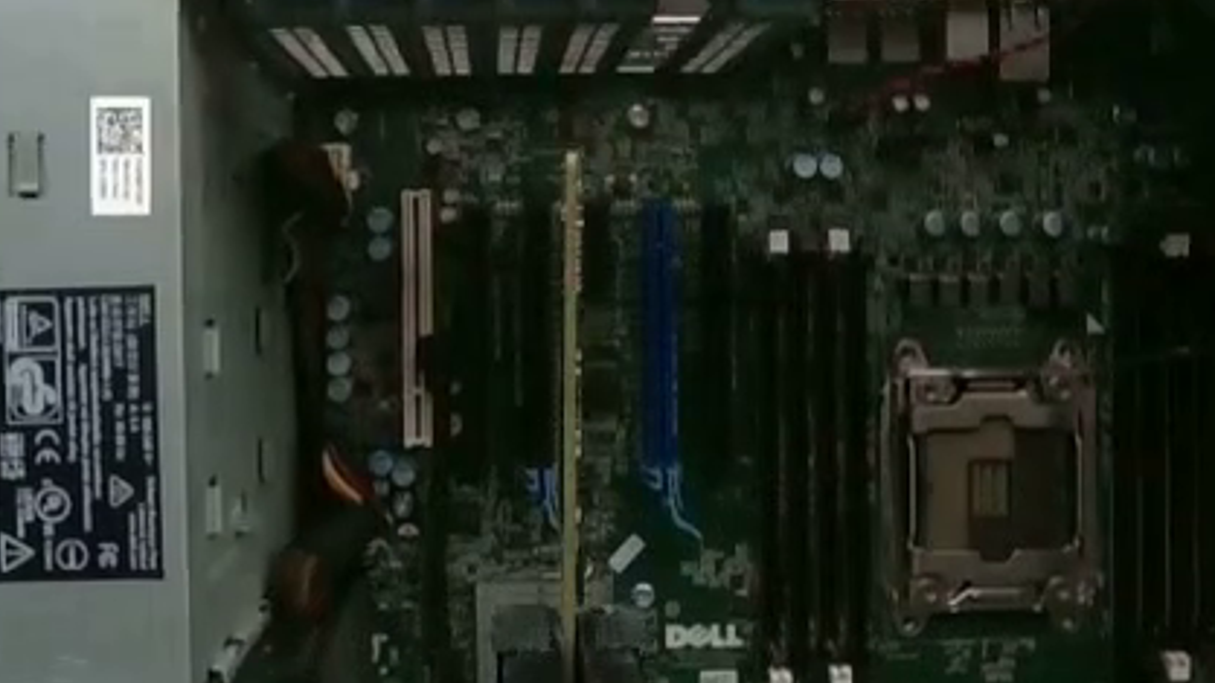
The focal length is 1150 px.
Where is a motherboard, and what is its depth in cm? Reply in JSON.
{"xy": [821, 361], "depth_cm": 39.6}
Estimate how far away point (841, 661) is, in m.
0.392
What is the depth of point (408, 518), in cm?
39.6
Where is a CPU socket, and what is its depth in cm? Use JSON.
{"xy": [989, 454], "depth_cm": 39.5}
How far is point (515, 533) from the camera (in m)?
0.397
